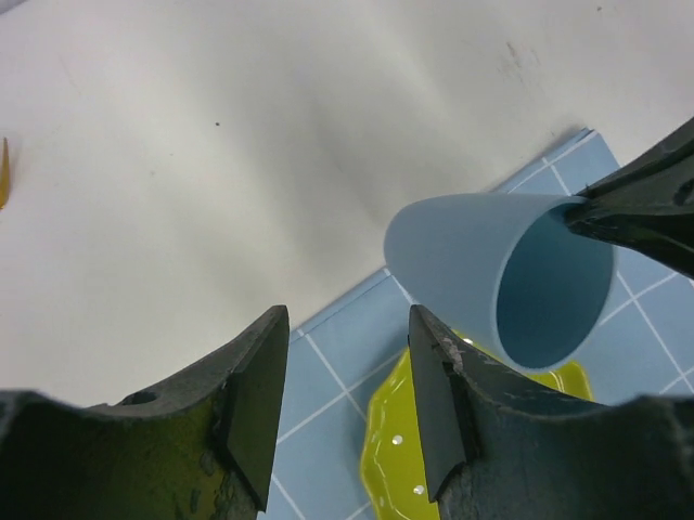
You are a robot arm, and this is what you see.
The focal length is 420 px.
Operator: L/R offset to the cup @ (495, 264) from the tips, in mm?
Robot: Approximately 57mm right.
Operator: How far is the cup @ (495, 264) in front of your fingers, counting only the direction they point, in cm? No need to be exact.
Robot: 2cm or so.
